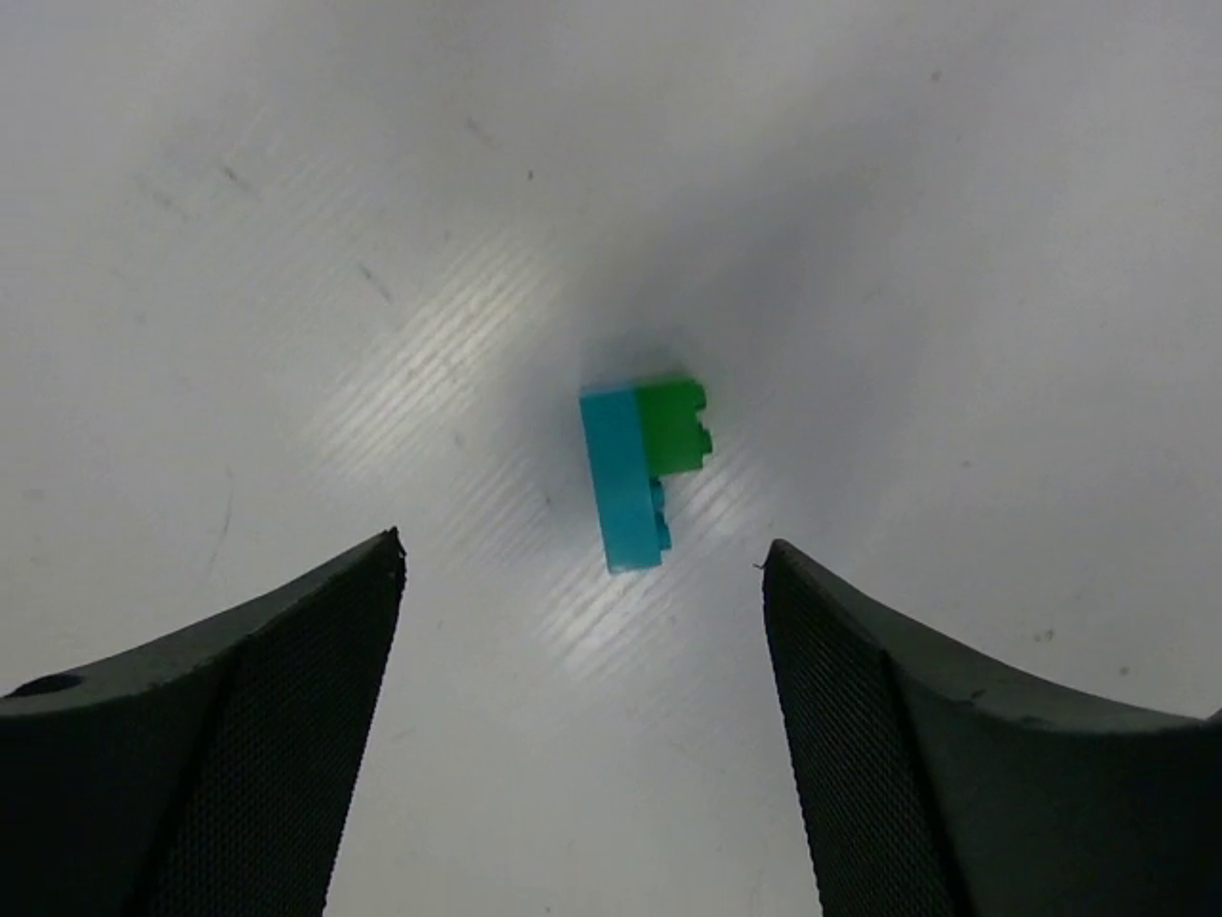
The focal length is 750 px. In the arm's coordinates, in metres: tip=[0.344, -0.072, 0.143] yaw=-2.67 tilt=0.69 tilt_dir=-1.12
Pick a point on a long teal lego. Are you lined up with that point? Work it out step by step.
Long teal lego: at (631, 497)
Where the gripper would land if lowered vertically: (588, 455)
Offset right in the image ≈ 0.014 m
Offset up in the image ≈ -0.014 m
Image right, in the arm's axes = (cos(yaw), sin(yaw)) = (cos(-2.67), sin(-2.67)) = (-0.891, -0.454)
Image up, in the arm's axes = (-sin(yaw), cos(yaw)) = (0.454, -0.891)
Move = offset right × image right + offset up × image up = 0.014 × (-0.891, -0.454) + (-0.014) × (0.454, -0.891) = (-0.019, 0.006) m
New position = tip + move = (0.344, -0.072) + (-0.019, 0.006) = (0.325, -0.066) m
Distance to move = √((-0.019)² + 0.006²) = 0.01992 m
Lined up (within 0.02 m)? 0.01992 < 0.02, so yes
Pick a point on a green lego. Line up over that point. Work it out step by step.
Green lego: at (676, 438)
Where the gripper would land if lowered vertically: (588, 455)
Offset right in the image ≈ 0.030 m
Offset up in the image ≈ 0.007 m
Image right, in the arm's axes = (cos(yaw), sin(yaw)) = (cos(-2.67), sin(-2.67)) = (-0.891, -0.454)
Image up, in the arm's axes = (-sin(yaw), cos(yaw)) = (0.454, -0.891)
Move = offset right × image right + offset up × image up = 0.030 × (-0.891, -0.454) + 0.007 × (0.454, -0.891) = (-0.024, -0.020) m
New position = tip + move = (0.344, -0.072) + (-0.024, -0.020) = (0.320, -0.092) m
Distance to move = √((-0.024)² + (-0.020)²) = 0.031 m
Lined up to begin with (within 0.02 m)? 0.031 ≥ 0.02, so no
